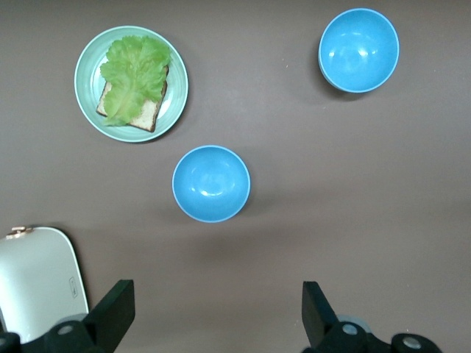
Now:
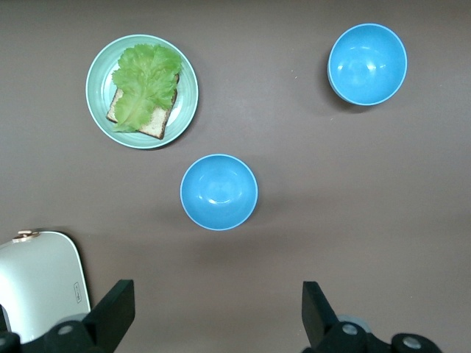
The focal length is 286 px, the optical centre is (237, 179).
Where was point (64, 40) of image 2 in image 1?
[51, 33]
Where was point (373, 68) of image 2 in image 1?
[365, 54]
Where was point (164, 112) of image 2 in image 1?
[154, 104]
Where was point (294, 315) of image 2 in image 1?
[291, 305]
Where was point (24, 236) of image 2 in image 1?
[18, 232]
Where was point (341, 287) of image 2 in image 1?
[337, 276]
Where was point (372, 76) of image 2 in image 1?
[365, 63]
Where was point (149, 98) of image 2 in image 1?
[138, 91]
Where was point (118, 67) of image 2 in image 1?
[106, 60]
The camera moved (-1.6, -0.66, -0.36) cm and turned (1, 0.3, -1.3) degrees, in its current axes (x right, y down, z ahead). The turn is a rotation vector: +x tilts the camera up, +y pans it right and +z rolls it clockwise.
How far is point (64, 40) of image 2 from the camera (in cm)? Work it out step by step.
Same point in image 1: (51, 33)
Lens distortion: small
Without the rotation = (51, 33) rotated by (-1, -0.3, 1.3) degrees = (54, 35)
Disparity in x = 54 − 64 = -10 px
Pixels from centre = 54 − 237 = -183 px
Depth = (focal length × move right − pixels from centre × move ahead) ÷ disparity = (286 × (-1.6) − (-183) × (-0.36)) ÷ (-10) = (-457.6 − 65.88) ÷ (-10) = -523.48 ÷ (-10) = 52.3 cm
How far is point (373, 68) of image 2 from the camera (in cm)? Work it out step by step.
Same point in image 1: (365, 54)
Lens distortion: small
Without the rotation = (365, 54) rotated by (-1, -0.3, 1.3) degrees = (365, 63)
Disparity in x = 365 − 373 = -8 px, too small to triangulate
Depth by eye ≈ 51.8 cm
